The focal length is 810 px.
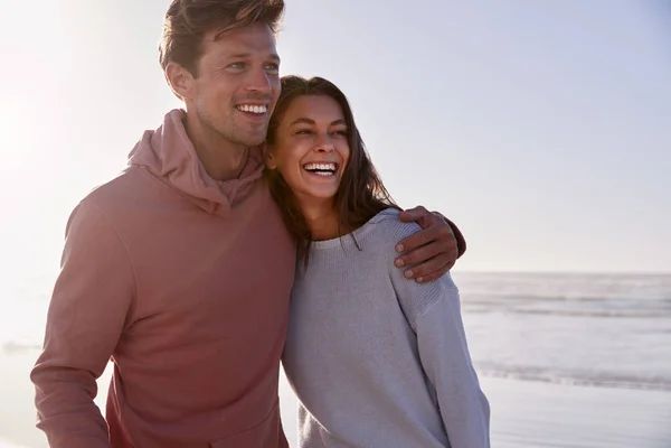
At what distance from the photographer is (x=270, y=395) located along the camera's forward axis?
2.66 m

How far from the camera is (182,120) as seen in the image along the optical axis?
111 inches

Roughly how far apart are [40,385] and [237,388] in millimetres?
599

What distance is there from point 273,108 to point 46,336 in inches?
42.1

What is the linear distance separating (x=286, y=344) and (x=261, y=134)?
72 centimetres

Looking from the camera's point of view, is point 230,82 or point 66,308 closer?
point 66,308

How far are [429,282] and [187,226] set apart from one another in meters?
0.77

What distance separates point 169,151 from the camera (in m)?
2.57

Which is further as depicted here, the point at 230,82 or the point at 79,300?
the point at 230,82

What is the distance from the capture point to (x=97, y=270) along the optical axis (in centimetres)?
224

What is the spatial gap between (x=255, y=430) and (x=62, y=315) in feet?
2.46

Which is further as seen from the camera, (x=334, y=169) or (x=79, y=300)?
(x=334, y=169)

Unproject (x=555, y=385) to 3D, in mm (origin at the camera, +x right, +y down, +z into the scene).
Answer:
(2350, 1728, 8625)

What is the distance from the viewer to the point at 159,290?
2.37 m

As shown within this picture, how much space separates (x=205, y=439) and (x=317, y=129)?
1.08 m

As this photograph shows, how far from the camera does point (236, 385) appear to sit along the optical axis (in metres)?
2.51

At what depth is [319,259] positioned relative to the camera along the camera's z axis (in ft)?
8.96

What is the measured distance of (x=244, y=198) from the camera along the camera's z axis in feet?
8.87

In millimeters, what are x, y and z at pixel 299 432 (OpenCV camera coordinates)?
(-127, 731, 2826)

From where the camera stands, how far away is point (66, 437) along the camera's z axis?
2127 mm

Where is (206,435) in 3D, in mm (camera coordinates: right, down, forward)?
(-396, 646, 2471)
